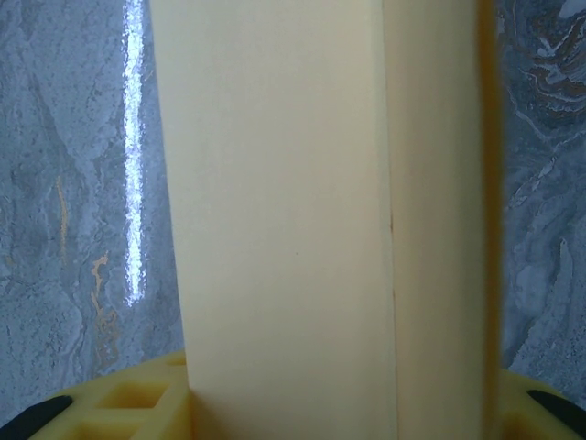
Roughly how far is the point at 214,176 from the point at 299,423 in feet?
0.150

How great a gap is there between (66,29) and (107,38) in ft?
0.060

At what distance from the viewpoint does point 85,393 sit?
0.065 meters

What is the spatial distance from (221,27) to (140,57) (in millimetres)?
121

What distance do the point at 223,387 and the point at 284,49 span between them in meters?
0.059

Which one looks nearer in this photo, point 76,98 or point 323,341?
point 323,341

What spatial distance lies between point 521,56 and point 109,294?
0.714 ft

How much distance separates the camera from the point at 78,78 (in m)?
0.158

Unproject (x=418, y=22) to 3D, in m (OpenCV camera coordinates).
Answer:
(0.018, -0.028, 0.050)

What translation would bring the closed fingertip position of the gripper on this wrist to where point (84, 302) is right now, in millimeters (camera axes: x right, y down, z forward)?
(-101, 4, 76)

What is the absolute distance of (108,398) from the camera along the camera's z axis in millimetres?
64

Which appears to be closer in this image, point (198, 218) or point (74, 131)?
point (198, 218)

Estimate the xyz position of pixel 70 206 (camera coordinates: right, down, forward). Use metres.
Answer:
(-0.104, -0.006, 0.164)

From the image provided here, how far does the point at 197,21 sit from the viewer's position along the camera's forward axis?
58 millimetres

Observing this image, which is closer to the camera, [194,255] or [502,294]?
[194,255]

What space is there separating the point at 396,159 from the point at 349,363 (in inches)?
1.35

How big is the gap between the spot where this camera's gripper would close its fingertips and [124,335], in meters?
0.115

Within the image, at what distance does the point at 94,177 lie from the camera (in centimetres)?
16.2

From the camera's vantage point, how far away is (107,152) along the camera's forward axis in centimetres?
16.1

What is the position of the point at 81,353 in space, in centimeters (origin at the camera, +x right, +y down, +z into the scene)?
(-10.3, 6.4, 17.2)

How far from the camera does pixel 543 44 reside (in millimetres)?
156

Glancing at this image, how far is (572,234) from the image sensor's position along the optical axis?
16.6cm

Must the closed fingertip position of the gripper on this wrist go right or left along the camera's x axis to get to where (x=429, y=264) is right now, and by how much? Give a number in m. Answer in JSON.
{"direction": "right", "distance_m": 0.019}

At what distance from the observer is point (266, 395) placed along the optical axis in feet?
0.206

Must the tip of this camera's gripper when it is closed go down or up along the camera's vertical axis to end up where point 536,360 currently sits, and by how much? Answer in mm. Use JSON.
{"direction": "down", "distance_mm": 33}
